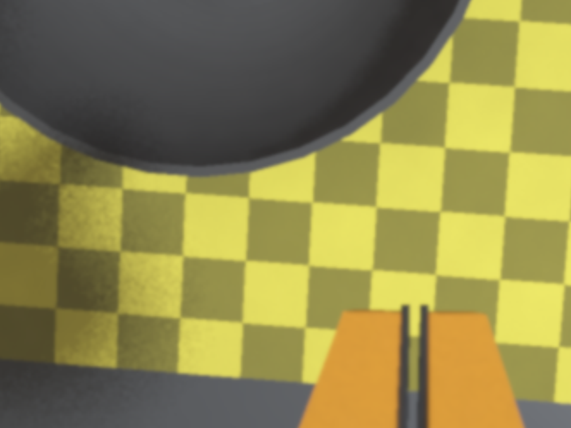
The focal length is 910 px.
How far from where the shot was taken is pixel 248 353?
1.063 ft

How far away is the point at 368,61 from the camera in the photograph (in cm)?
27.8

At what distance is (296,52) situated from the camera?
0.296 metres

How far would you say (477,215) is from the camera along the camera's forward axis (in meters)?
0.302

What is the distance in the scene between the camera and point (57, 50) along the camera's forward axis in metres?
0.295

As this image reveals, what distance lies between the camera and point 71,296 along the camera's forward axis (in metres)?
0.333

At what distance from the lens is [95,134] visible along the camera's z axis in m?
0.275
